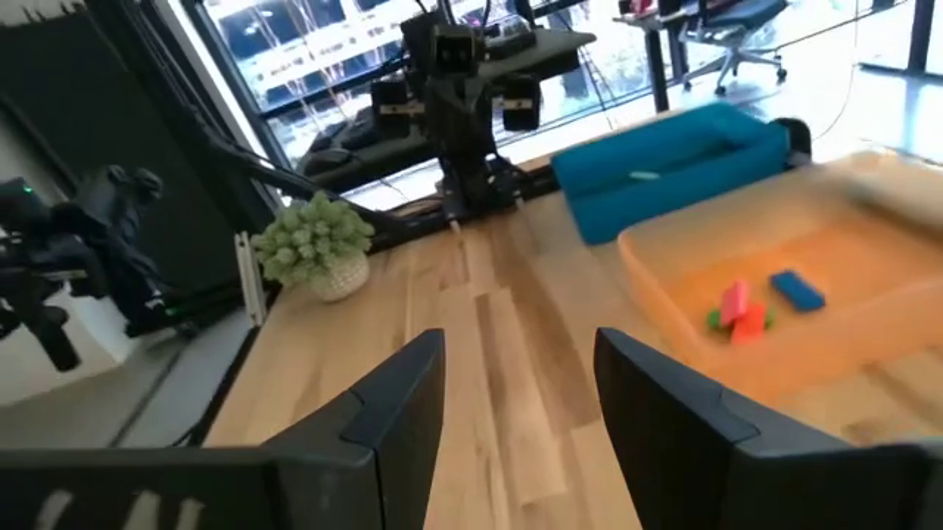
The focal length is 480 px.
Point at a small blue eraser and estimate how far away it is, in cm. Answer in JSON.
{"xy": [800, 293], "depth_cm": 40.5}
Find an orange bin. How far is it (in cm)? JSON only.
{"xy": [787, 223], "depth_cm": 47.5}
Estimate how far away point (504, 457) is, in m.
0.37
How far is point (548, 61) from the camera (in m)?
1.06
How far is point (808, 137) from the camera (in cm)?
60.7
